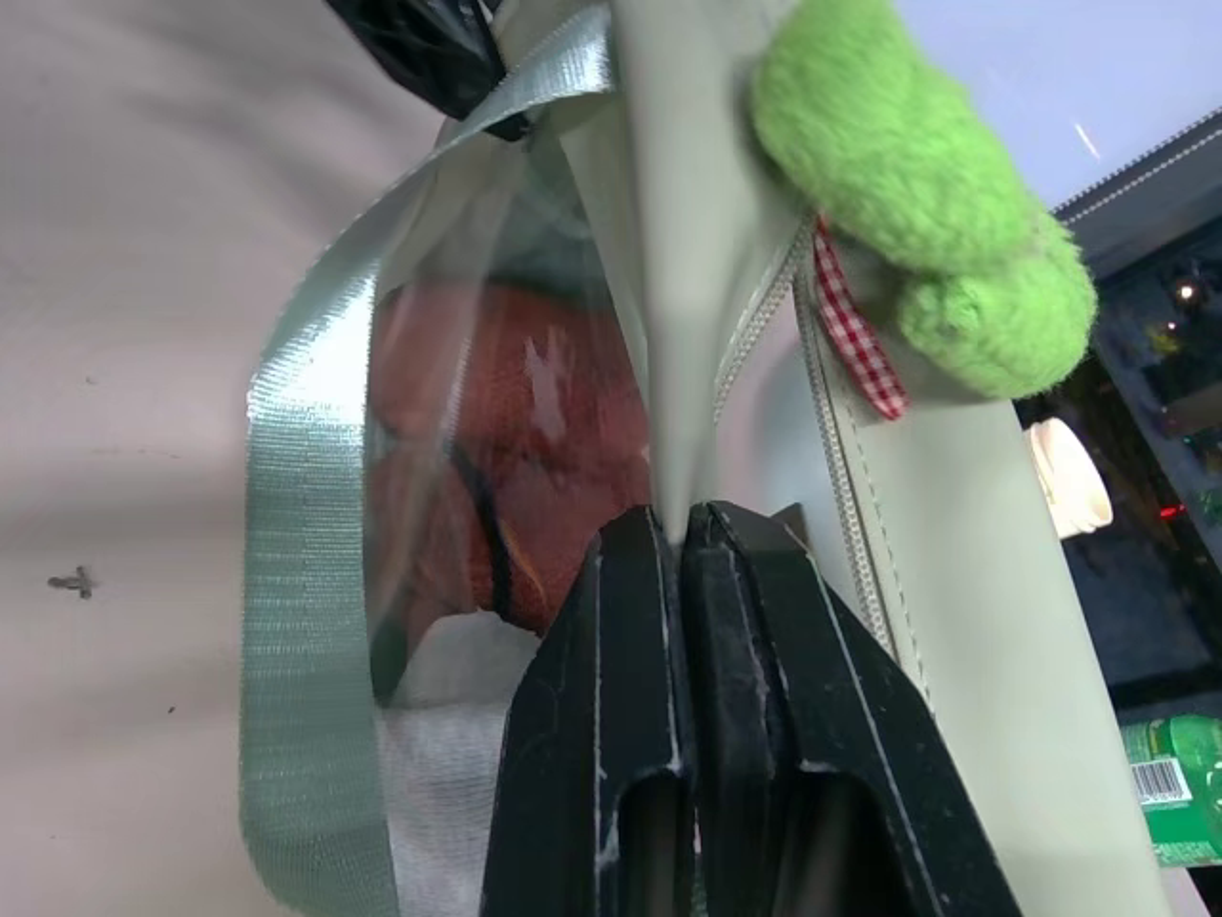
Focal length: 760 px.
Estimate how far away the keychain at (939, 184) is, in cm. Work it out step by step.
Real size ≈ 2.5 cm
Endpoints: (859, 244), (999, 140)
Size in the image = √((999 − 859)² + (244 − 140)²) = 174 px
Distance from the camera = focal length × real size / size in the image = 760 × 2.5 / 174 = 10.9 cm
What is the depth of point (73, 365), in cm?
18.8
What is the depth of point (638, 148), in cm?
10.5
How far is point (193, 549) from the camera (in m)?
0.19
